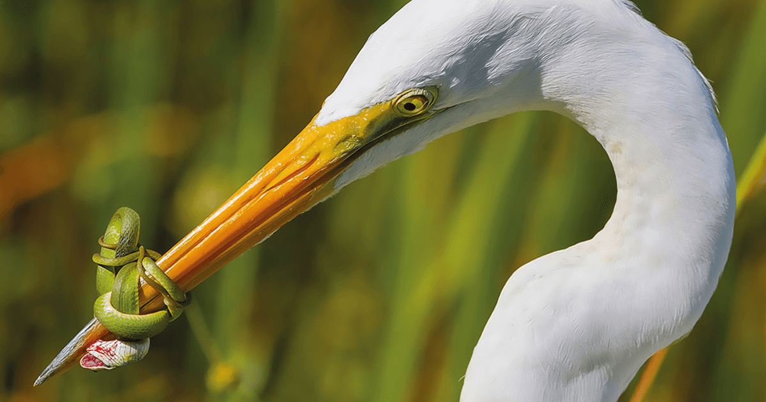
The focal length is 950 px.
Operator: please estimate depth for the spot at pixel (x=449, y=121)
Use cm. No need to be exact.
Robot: About 29 cm.
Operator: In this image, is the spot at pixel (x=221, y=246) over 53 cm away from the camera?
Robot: No
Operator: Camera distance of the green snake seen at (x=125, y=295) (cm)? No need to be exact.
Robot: 28 cm, roughly.
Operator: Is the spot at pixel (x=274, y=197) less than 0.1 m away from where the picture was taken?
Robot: No
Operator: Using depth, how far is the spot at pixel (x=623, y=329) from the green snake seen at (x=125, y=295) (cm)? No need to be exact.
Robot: My estimate is 15 cm.
